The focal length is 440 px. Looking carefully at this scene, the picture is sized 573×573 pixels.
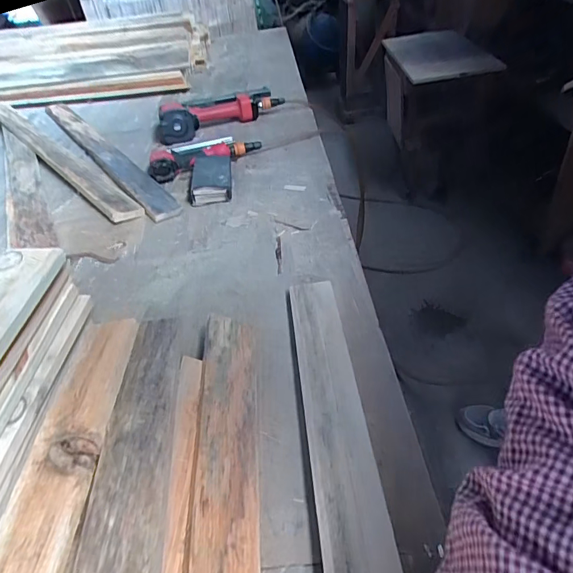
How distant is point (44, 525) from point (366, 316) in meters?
0.402

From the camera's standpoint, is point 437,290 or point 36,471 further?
point 437,290

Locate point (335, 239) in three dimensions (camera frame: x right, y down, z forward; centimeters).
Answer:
(7.8, -7.6, 69.8)

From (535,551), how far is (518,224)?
4.921 feet

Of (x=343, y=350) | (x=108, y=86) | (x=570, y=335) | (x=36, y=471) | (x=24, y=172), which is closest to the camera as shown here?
(x=570, y=335)

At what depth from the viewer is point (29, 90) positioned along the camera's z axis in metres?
1.309

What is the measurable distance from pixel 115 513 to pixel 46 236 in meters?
0.530

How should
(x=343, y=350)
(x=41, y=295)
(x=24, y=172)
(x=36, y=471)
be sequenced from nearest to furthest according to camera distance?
(x=36, y=471), (x=41, y=295), (x=343, y=350), (x=24, y=172)

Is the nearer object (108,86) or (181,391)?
(181,391)

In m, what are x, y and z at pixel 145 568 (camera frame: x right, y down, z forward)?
(-0.099, 0.197, 0.306)

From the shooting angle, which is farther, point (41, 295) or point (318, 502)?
point (41, 295)

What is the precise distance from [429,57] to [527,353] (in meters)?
1.683

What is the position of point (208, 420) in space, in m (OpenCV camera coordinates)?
(-0.074, 0.128, 0.419)

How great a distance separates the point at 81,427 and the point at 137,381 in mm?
67

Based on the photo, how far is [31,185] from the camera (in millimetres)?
876

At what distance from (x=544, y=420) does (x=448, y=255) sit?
1.459 meters

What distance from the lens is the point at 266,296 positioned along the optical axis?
611 mm

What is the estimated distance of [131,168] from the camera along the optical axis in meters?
0.922

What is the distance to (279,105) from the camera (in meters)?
1.097

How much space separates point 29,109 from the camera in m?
1.311

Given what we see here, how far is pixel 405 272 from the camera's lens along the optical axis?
1550mm

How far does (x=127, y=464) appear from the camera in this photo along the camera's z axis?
1.210 feet

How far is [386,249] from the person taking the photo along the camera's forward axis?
167.0cm
